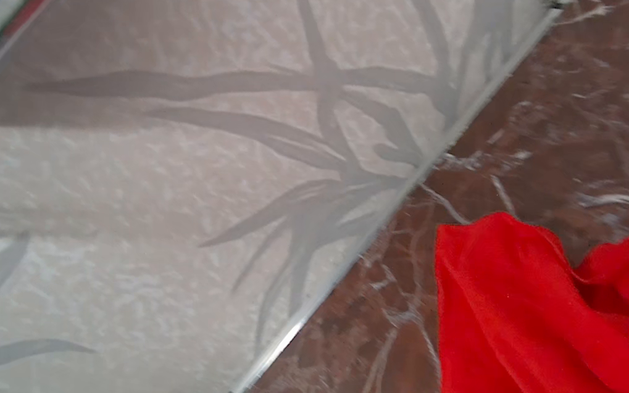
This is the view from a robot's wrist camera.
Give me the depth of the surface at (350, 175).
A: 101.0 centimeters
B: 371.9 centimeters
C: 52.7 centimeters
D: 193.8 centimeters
C
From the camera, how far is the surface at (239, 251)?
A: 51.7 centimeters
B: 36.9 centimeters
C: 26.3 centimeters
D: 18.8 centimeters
A
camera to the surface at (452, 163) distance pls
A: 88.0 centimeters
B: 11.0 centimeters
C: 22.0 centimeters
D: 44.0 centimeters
D
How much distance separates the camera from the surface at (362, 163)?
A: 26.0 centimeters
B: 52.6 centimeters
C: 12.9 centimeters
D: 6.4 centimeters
B
